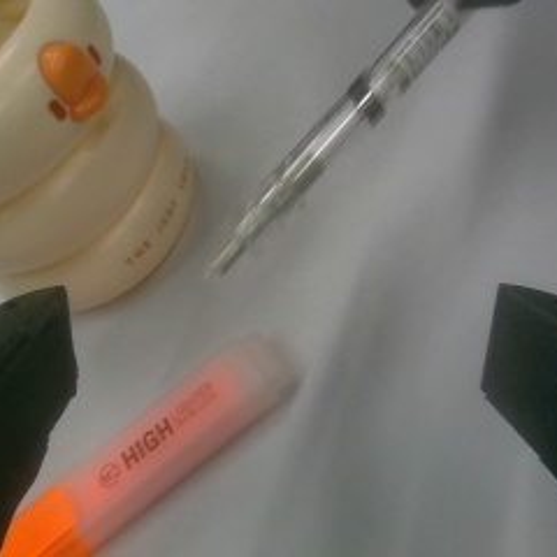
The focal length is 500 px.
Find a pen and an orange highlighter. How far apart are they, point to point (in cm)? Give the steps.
Pen: at (430, 31), depth ≈ 12.1 cm
Orange highlighter: at (242, 381), depth ≈ 15.4 cm
Gap across the image ≈ 10.2 cm
Depth gap = 15.4 − 12.1 = 3.3 cm
Total distance = √(gap across the image² + depth gap²) = √(10.2² + 3.3²) = 10.7 cm
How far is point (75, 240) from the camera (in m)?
0.17
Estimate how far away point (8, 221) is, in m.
0.16
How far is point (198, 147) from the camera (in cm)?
23.8
